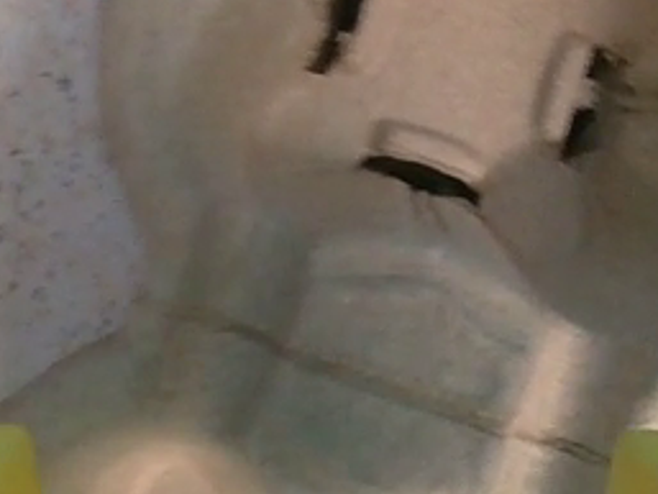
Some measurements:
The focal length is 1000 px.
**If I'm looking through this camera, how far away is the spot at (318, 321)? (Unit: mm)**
Depth: 138 millimeters.

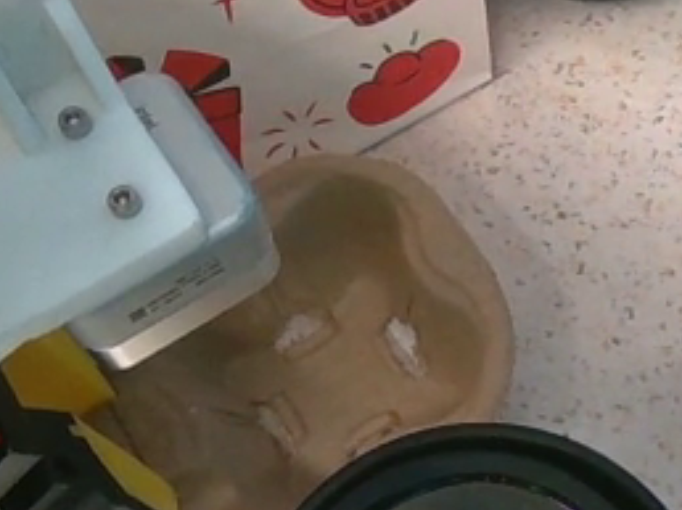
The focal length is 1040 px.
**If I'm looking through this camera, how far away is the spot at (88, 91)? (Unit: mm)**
Depth: 191 millimeters.

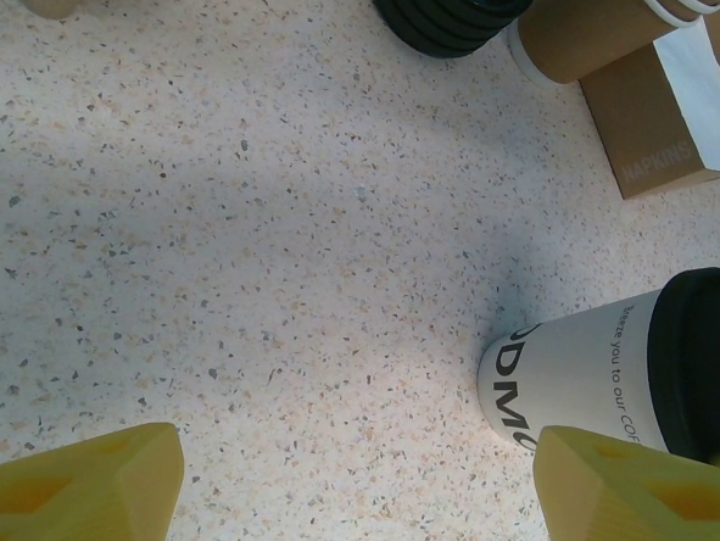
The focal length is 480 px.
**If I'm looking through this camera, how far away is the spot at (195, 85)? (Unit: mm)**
Depth: 216 millimeters.

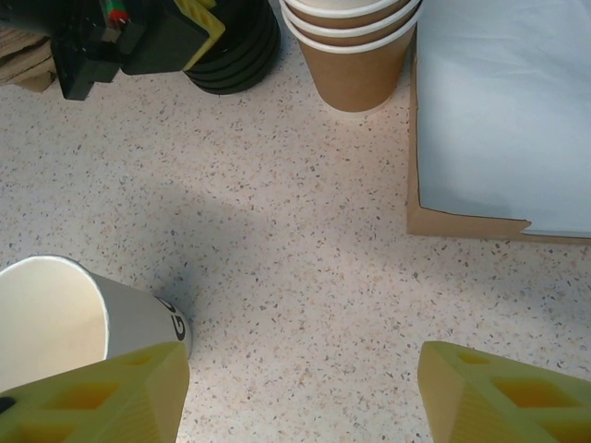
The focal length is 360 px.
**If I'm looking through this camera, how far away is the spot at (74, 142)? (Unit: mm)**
Depth: 337 millimeters.

